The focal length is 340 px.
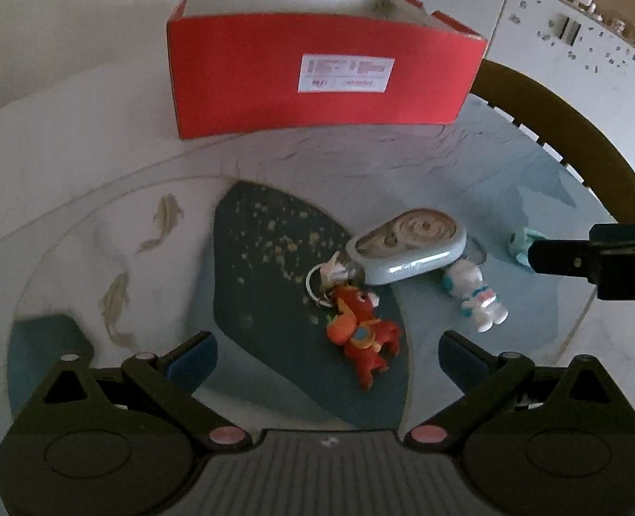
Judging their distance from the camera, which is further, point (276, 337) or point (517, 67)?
point (517, 67)

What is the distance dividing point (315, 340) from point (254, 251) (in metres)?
0.065

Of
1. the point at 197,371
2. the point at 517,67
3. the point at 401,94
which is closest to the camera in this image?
the point at 197,371

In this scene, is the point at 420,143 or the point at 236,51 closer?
the point at 236,51

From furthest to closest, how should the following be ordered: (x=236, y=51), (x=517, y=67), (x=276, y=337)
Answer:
(x=517, y=67)
(x=236, y=51)
(x=276, y=337)

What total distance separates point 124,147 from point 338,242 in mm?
200

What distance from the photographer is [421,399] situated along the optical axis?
156mm

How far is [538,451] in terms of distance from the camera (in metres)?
0.045

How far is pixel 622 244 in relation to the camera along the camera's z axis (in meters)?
0.102

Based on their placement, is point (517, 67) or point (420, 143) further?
point (517, 67)

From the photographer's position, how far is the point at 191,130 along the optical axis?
252 mm

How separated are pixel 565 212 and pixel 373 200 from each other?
0.201 metres

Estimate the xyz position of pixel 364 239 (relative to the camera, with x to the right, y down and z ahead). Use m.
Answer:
(0.027, -0.011, 0.194)

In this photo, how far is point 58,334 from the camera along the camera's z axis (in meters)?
0.150

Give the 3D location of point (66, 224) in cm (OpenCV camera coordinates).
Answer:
(-17.9, -2.3, 19.5)

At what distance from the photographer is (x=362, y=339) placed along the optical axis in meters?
0.159

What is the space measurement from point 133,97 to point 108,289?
0.789 feet

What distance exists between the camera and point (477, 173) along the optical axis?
27.7 centimetres

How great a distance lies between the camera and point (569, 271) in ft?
0.428

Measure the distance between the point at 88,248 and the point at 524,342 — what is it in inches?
11.12

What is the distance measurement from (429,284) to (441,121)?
0.202m

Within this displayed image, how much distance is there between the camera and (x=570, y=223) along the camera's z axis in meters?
0.257

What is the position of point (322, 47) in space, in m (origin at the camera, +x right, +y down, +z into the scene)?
(0.003, -0.154, 0.218)
